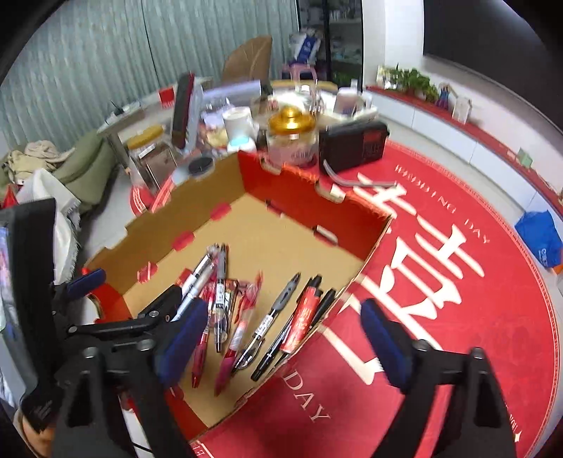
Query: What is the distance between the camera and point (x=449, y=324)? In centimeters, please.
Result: 19.9 centimeters.
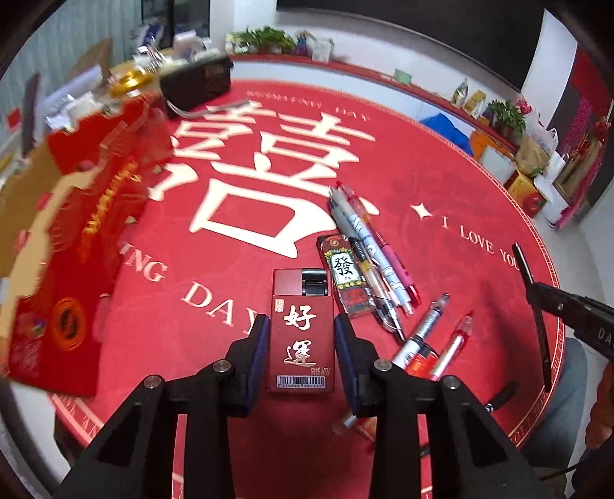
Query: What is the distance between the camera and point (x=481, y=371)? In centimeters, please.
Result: 14.2 centimeters.
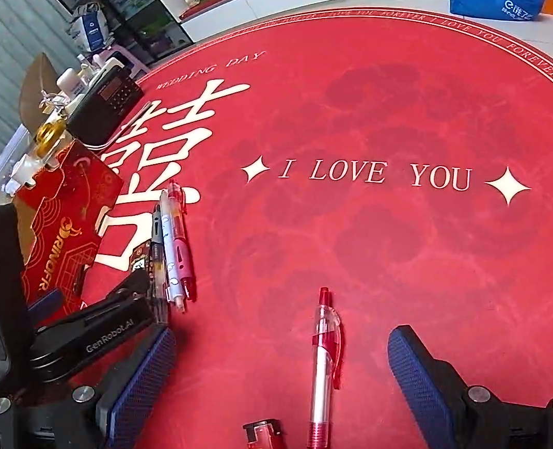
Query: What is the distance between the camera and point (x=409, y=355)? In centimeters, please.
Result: 9.5 centimeters.
